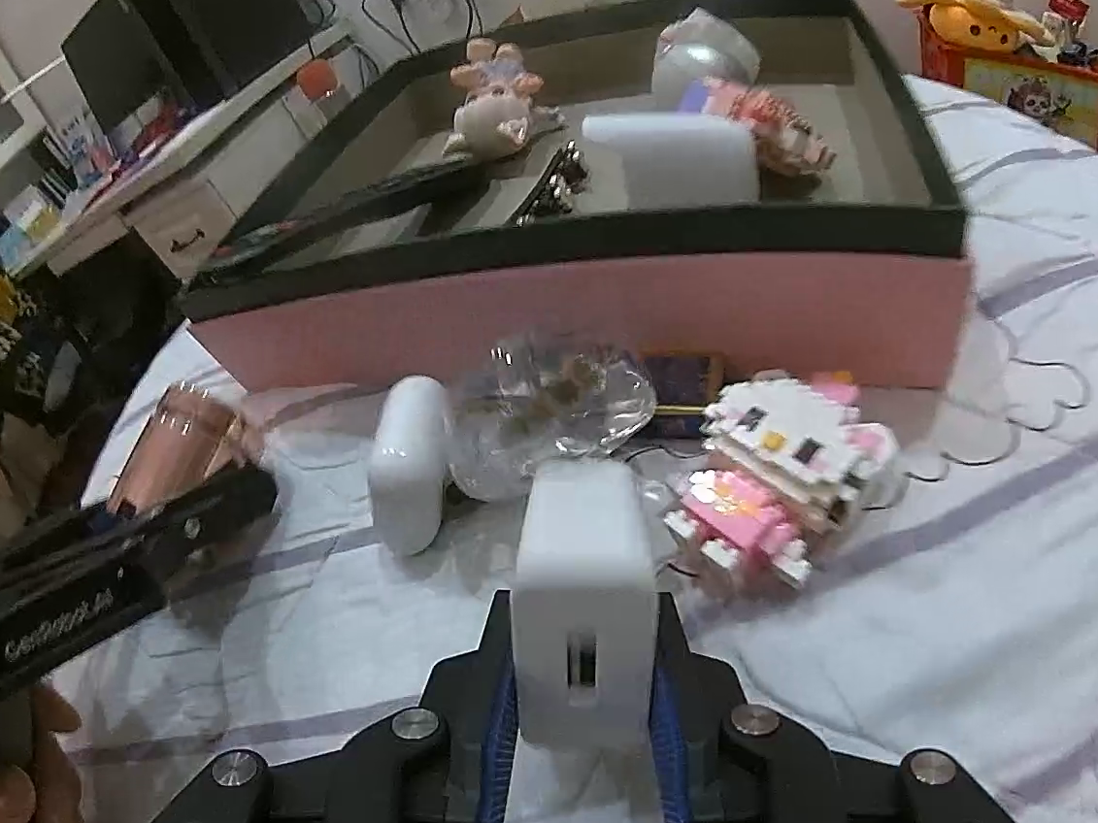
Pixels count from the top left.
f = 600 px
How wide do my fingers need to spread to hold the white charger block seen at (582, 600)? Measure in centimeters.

2.2

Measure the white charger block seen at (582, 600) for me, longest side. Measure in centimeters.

5.4

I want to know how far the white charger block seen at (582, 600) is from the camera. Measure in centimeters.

8.9

